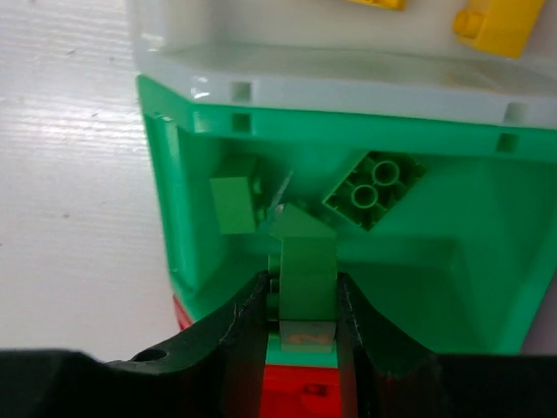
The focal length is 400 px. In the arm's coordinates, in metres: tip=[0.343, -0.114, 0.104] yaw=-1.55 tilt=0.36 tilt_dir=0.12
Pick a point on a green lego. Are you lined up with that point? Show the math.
Green lego: at (309, 260)
Going straight down, the gripper lands at: (302, 281)
Error right in the picture ≈ 0.003 m
Error up in the picture ≈ 0.013 m
Picture right, in the arm's axes = (cos(yaw), sin(yaw)) = (cos(-1.55), sin(-1.55)) = (0.021, -1.000)
Picture up, in the arm's axes = (-sin(yaw), cos(yaw)) = (1.000, 0.021)
Move = error right × picture right + error up × picture up = 0.003 × (0.021, -1.000) + 0.013 × (1.000, 0.021) = (0.013, -0.003) m
New position = tip + move = (0.343, -0.114) + (0.013, -0.003) = (0.356, -0.117) m
Length of the move = √(0.013² + (-0.003)²) = 0.013 m
Lined up (within 0.02 m)? 0.013 < 0.02, so yes
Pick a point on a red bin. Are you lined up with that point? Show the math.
Red bin: at (298, 417)
Going straight down, the gripper lands at: (302, 281)
Error right in the picture ≈ -0.011 m
Error up in the picture ≈ -0.164 m
Picture right, in the arm's axes = (cos(yaw), sin(yaw)) = (cos(-1.55), sin(-1.55)) = (0.021, -1.000)
Picture up, in the arm's axes = (-sin(yaw), cos(yaw)) = (1.000, 0.021)
Move = error right × picture right + error up × picture up = -0.011 × (0.021, -1.000) + (-0.164) × (1.000, 0.021) = (-0.164, 0.008) m
New position = tip + move = (0.343, -0.114) + (-0.164, 0.008) = (0.179, -0.106) m
Length of the move = √((-0.164)² + 0.008²) = 0.164 m
Lined up (within 0.02 m)? 0.164 ≥ 0.02, so no
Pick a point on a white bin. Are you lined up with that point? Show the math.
White bin: at (391, 85)
Going straight down, the gripper lands at: (302, 281)
Error right in the picture ≈ 0.029 m
Error up in the picture ≈ 0.067 m
Picture right, in the arm's axes = (cos(yaw), sin(yaw)) = (cos(-1.55), sin(-1.55)) = (0.021, -1.000)
Picture up, in the arm's axes = (-sin(yaw), cos(yaw)) = (1.000, 0.021)
Move = error right × picture right + error up × picture up = 0.029 × (0.021, -1.000) + 0.067 × (1.000, 0.021) = (0.068, -0.028) m
New position = tip + move = (0.343, -0.114) + (0.068, -0.028) = (0.411, -0.142) m
Length of the move = √(0.068² + (-0.028)²) = 0.074 m
Lined up (within 0.02 m)? 0.074 ≥ 0.02, so no
